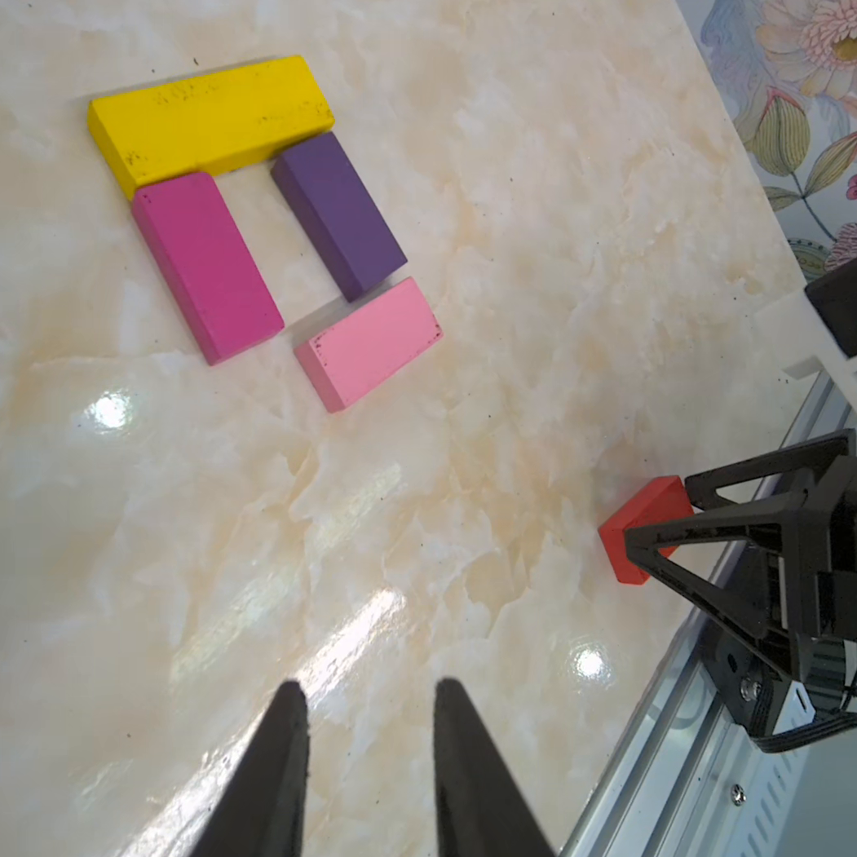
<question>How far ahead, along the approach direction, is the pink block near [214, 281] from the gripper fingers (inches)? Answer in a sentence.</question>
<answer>In the gripper's forward direction, the gap from the tips to the pink block near [214, 281] measures 5.0in.</answer>
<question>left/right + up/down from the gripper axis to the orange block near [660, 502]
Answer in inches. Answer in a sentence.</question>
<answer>To center the orange block near [660, 502] on the tool axis, the gripper moves 6.1in right and 3.5in down.</answer>
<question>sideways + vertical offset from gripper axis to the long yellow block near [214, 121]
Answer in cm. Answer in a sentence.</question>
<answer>The alignment correction needed for the long yellow block near [214, 121] in the end effector's frame is 5.8cm left and 8.4cm up.</answer>
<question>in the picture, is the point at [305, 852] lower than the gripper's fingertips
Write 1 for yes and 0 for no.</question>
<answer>1.</answer>
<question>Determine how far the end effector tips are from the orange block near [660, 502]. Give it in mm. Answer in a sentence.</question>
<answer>The orange block near [660, 502] is located 251mm from the end effector's fingertips.</answer>
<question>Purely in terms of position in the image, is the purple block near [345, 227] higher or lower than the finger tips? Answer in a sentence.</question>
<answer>In the image, the purple block near [345, 227] appears higher than the finger tips.</answer>
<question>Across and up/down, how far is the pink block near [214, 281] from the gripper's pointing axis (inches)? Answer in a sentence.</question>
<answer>Aligning the claw with the pink block near [214, 281] in the gripper frame takes 2.2in left and 1.5in up.</answer>
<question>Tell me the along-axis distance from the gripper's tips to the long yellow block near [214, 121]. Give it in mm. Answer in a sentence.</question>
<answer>Measured along the approach axis, the fingertips are short of the long yellow block near [214, 121] by 161mm.</answer>
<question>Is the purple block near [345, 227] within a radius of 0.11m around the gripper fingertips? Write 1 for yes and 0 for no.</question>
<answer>0</answer>
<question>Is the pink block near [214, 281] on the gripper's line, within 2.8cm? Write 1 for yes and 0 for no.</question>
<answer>0</answer>
